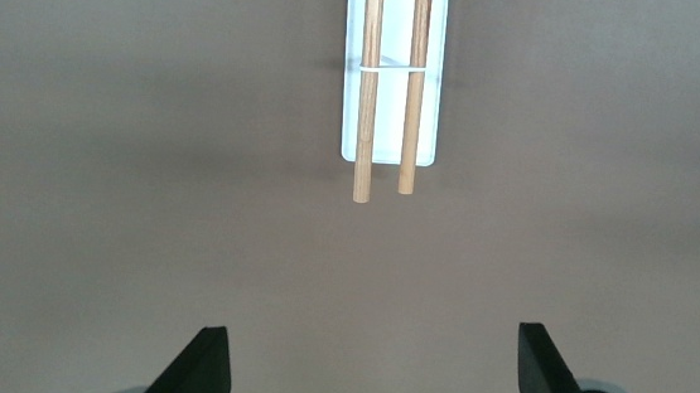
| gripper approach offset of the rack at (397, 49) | 13.2 inches |
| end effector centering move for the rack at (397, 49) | right by 0.0 inches and up by 5.2 inches |
